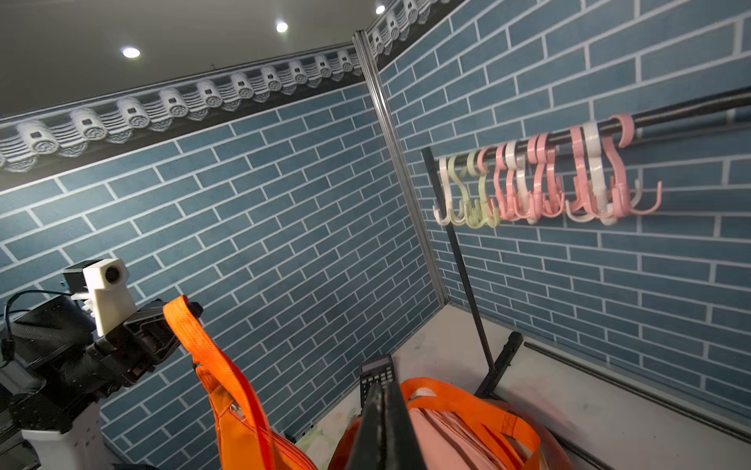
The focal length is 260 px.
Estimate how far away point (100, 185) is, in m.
0.56
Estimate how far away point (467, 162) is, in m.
0.47
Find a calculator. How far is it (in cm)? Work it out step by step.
Location: (376, 369)
Opposite edges: (360, 383), (395, 375)
Size in pixels = √((395 - 360)² + (383 - 375)²) = 36 px
True size ≈ 11.8 cm
Distance = focal length × true size / size in pixels = 260 × 11.8 / 36 = 85.2 cm
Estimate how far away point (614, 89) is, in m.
0.44
